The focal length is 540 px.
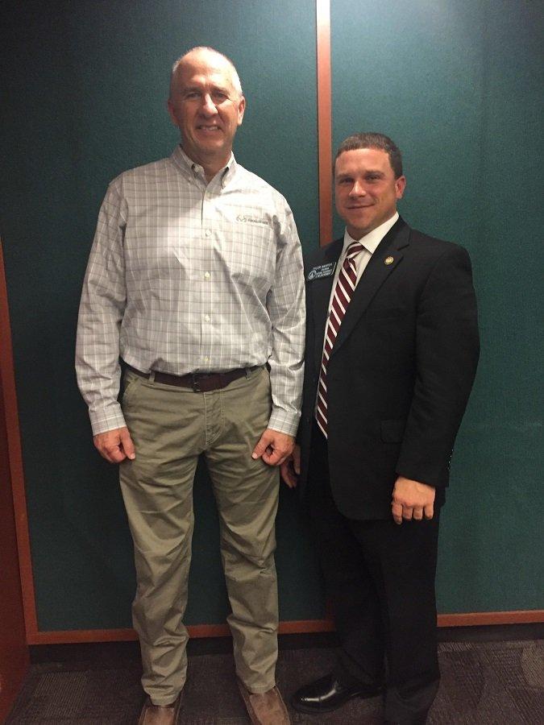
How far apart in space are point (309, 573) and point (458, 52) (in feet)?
6.02

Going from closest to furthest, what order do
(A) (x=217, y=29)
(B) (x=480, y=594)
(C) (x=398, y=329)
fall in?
1. (C) (x=398, y=329)
2. (A) (x=217, y=29)
3. (B) (x=480, y=594)

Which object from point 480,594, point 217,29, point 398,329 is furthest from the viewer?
point 480,594

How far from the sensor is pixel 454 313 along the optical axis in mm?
1330

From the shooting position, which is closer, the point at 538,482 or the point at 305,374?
the point at 305,374

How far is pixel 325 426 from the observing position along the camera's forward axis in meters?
1.54

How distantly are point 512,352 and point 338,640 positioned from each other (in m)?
1.23

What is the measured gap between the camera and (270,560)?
1.68 metres

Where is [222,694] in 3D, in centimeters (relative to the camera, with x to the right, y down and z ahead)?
(-17, 111, 180)

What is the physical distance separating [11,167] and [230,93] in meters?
0.80

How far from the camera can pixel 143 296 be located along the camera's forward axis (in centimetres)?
148

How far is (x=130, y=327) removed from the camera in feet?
4.99

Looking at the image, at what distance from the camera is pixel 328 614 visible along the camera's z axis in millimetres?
2000

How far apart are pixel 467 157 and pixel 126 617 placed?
2008mm

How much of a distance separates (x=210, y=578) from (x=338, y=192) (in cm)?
141

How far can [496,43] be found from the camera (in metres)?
1.72

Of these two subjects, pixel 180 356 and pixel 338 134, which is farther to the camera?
pixel 338 134

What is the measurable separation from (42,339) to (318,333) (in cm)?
95

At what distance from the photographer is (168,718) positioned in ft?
5.32

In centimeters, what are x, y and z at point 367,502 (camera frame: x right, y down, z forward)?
(26, 38, 146)

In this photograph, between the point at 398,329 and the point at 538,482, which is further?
the point at 538,482

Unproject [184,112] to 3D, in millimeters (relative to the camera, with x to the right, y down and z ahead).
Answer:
(-230, -660, 1427)

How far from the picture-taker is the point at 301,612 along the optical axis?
6.57 feet
